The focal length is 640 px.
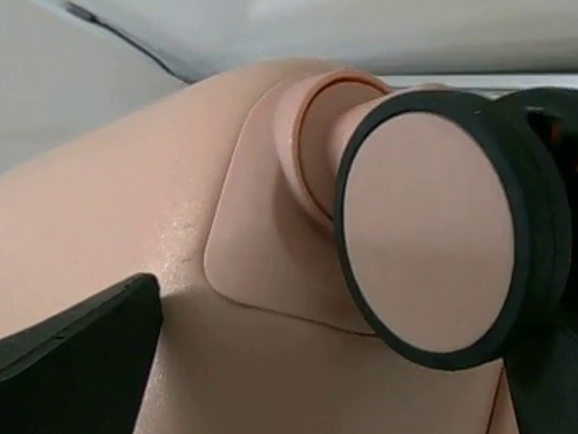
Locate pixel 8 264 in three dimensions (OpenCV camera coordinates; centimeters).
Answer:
(-11.8, 2.0, 28.2)

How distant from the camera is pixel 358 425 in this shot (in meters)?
0.160

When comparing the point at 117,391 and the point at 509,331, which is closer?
the point at 509,331

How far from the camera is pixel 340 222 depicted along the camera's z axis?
13.6 cm

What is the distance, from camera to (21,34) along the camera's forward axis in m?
0.772

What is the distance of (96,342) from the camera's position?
0.116 meters

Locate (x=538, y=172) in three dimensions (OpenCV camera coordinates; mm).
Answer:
(40, -7, 98)

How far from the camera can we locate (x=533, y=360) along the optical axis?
11.6 cm

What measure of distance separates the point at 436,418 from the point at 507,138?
0.098 m

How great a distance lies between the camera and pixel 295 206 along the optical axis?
6.24 inches

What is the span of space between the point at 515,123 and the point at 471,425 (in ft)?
0.343

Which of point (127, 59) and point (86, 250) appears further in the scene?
point (127, 59)

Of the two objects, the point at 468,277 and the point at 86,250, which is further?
the point at 86,250

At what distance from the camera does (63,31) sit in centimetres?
79.1

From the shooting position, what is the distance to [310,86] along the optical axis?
0.521 ft

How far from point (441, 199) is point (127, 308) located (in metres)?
0.066

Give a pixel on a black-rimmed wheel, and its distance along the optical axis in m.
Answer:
(452, 229), 0.108 m

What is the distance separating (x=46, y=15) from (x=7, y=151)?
168 mm
